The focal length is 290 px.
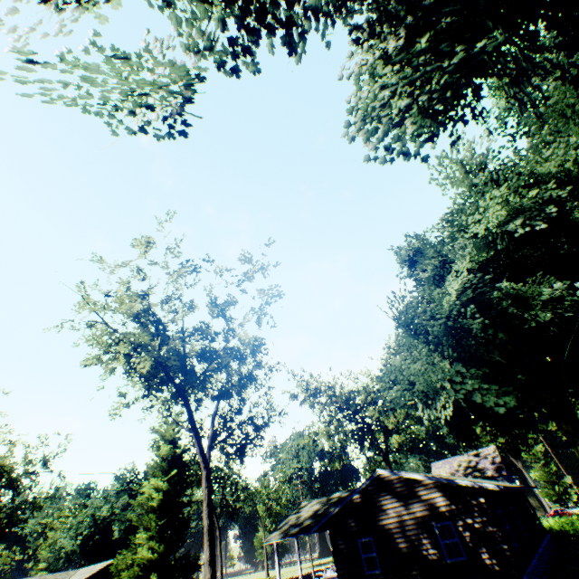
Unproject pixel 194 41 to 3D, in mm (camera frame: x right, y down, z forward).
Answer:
(-2458, -6397, 7457)

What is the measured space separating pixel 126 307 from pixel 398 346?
77.3ft

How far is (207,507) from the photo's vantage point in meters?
16.9

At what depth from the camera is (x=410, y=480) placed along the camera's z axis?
18000 mm

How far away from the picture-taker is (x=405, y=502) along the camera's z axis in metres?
17.7

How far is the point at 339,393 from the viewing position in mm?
45688

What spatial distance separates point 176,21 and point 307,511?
99.8 feet

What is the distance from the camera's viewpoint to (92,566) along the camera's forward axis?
44.3m

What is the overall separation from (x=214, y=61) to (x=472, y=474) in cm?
6151

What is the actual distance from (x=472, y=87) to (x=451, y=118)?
1046mm

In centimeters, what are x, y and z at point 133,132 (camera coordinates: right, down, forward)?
(-441, -443, 817)

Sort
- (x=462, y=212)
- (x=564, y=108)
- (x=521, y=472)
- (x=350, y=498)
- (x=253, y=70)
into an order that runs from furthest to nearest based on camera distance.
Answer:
(x=521, y=472) → (x=462, y=212) → (x=350, y=498) → (x=564, y=108) → (x=253, y=70)

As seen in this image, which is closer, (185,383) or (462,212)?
(185,383)

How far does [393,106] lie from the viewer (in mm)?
8227

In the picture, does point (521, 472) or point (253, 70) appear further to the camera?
point (521, 472)

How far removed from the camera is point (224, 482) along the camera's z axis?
55.5 meters

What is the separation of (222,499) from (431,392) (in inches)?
1912

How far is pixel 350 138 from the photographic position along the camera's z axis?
1165 centimetres

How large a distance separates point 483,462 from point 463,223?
150 feet

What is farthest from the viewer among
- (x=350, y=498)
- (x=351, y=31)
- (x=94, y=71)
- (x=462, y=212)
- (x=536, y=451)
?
(x=536, y=451)

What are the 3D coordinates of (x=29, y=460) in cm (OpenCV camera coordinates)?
(-3597, 2371, 4003)

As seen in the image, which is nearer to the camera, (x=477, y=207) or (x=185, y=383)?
(x=185, y=383)

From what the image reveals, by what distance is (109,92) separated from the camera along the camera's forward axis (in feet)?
23.2
